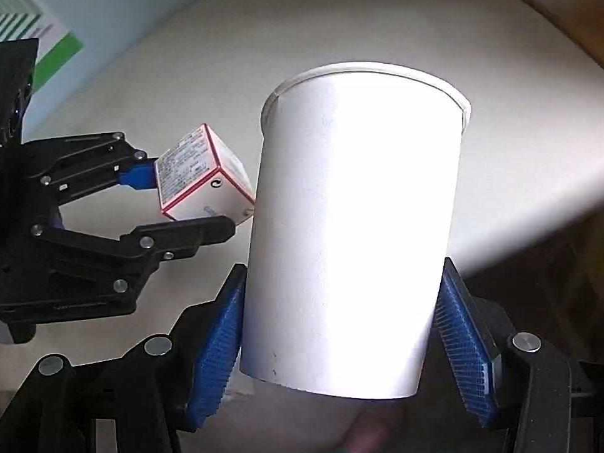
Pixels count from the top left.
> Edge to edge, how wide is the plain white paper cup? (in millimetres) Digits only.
56
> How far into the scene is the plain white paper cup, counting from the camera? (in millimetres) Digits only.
95
